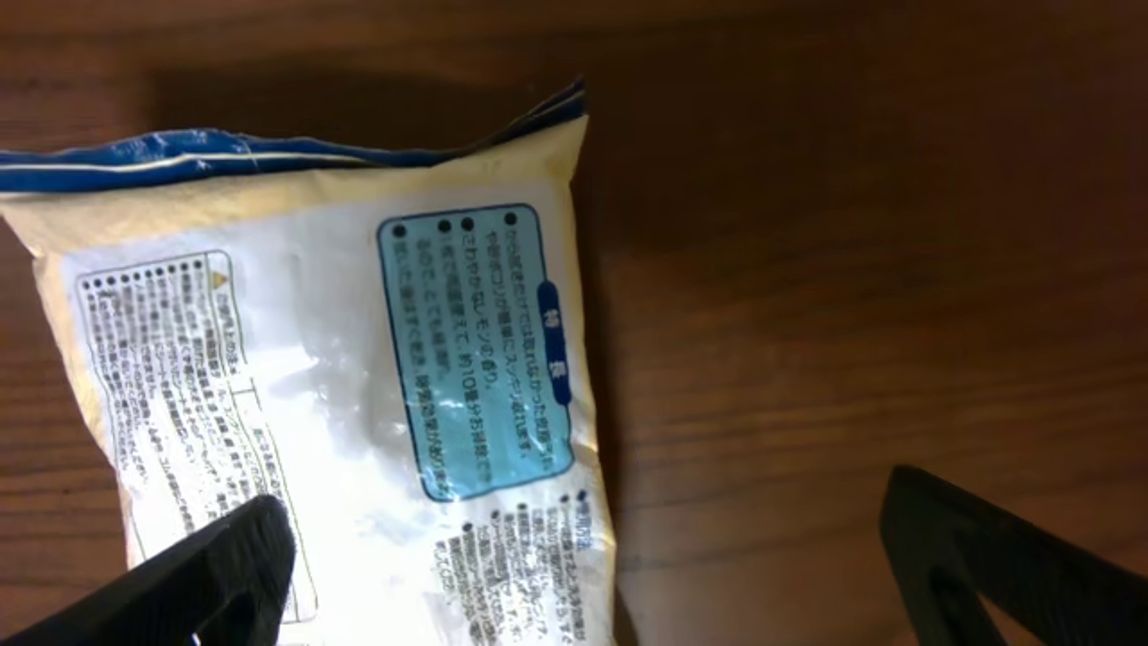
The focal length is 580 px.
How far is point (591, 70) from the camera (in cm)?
15.8
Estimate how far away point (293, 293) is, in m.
0.13
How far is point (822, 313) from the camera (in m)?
0.16
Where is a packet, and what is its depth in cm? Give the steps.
Pixel: (313, 304)
Edges: (78, 398), (586, 364)
Span in the image = √((586 − 78)² + (398 − 364)²) = 509 px
True span ≈ 11.6 cm
Distance from the camera = focal length × true span / span in the image = 580 × 11.6 / 509 = 13.2 cm
